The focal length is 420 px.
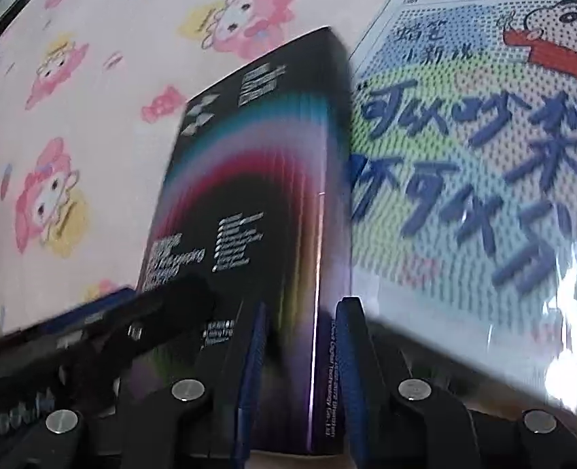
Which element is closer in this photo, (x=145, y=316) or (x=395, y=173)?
(x=145, y=316)

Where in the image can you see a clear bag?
(516, 158)

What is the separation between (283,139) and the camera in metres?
0.159

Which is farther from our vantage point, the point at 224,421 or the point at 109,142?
the point at 109,142

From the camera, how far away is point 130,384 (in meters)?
0.158

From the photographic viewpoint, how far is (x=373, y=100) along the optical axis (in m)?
0.176

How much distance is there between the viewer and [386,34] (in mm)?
196

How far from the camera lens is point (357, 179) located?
0.160m

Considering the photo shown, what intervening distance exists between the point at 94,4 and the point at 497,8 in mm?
417

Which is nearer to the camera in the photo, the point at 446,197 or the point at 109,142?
the point at 446,197

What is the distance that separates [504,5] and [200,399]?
0.645 feet

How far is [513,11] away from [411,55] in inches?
2.14

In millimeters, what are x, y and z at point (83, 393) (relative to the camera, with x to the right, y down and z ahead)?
(-50, 40, 89)

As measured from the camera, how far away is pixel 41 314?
22.6cm

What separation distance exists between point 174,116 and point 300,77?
0.108 meters

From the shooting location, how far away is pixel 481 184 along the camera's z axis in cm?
12.7

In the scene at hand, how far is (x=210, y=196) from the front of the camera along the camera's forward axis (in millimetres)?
168

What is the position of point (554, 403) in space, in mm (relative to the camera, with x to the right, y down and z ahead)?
(68, 46, 87)
